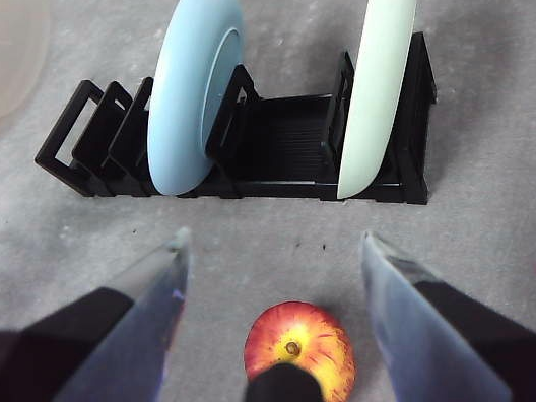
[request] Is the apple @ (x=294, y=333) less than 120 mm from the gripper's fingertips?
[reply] Nope.
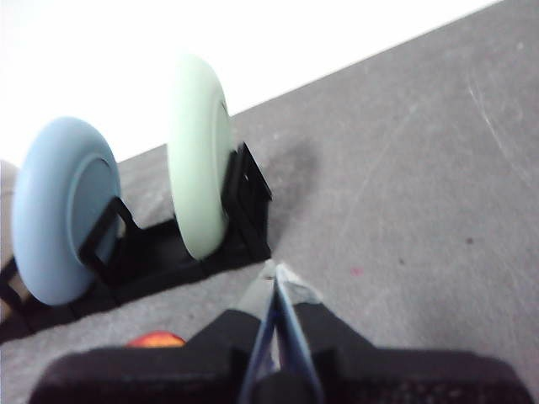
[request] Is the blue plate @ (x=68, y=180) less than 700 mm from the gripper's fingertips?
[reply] Yep.
